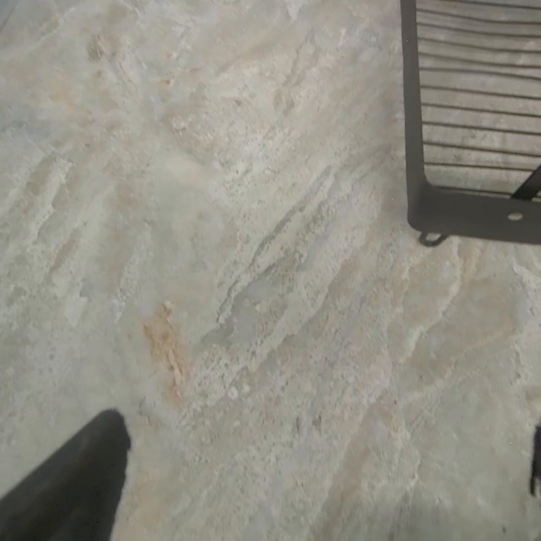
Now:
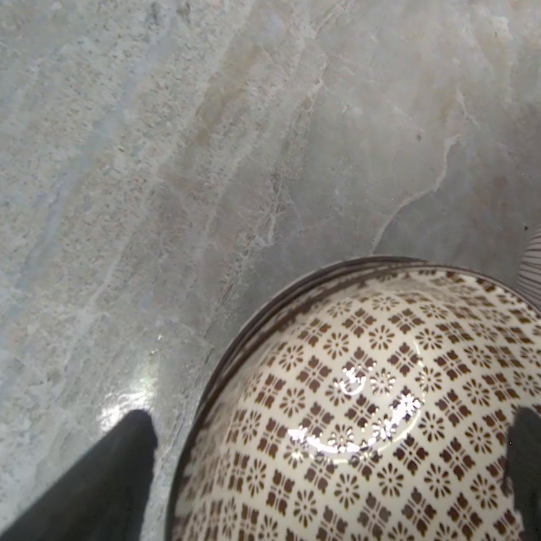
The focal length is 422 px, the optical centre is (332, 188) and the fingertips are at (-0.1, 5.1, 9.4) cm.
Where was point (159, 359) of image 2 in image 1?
out of view
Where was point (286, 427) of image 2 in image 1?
out of view
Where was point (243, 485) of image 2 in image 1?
out of view
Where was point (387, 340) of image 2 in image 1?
out of view
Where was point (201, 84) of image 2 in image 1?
[327, 482]
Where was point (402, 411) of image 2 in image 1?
out of view
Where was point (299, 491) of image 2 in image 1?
out of view
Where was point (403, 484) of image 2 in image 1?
out of view
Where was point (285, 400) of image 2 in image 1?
out of view
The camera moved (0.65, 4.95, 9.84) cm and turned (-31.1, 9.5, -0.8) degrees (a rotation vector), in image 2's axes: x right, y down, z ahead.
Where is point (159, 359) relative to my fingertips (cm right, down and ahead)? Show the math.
Same point in image 1: out of view, so can't triangulate
Depth ≈ 16.9 cm
Right of the camera ≈ -6.9 cm
Down from the camera ≈ 6.4 cm
Offset = (right, down, depth) - fingertips = (-6.9, 6.4, 16.9) - (-0.1, 5.1, 9.4) = (-6.8, 1.3, 7.5) cm
Between the fingers? no
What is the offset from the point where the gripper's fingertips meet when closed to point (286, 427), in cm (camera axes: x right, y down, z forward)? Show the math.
Same point in image 1: out of view, so can't triangulate
Depth ≈ 13.9 cm
Right of the camera ≈ -1.5 cm
Down from the camera ≈ 7.3 cm
Offset = (right, down, depth) - fingertips = (-1.5, 7.3, 13.9) - (-0.1, 5.1, 9.4) = (-1.4, 2.2, 4.5) cm
Between the fingers? no
